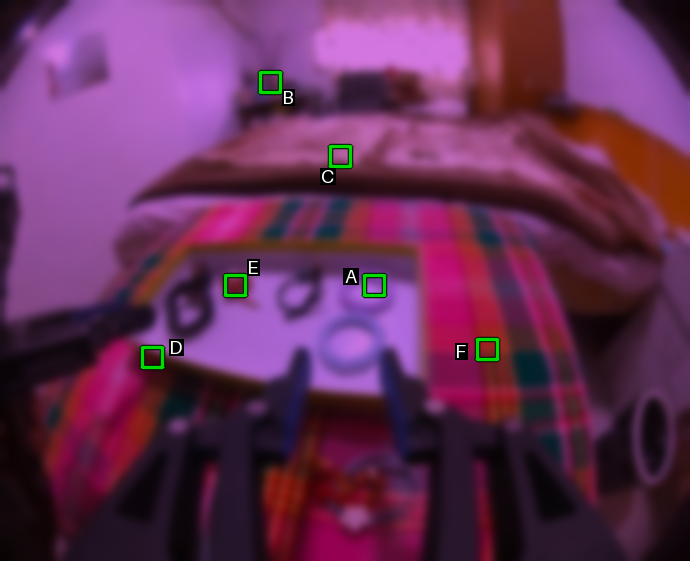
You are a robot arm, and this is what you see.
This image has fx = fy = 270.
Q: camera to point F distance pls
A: 0.191 m
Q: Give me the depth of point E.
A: 0.254 m
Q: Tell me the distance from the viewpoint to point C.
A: 0.743 m
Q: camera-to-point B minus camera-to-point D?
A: 1.759 m
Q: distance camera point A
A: 0.256 m
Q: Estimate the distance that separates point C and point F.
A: 0.727 m
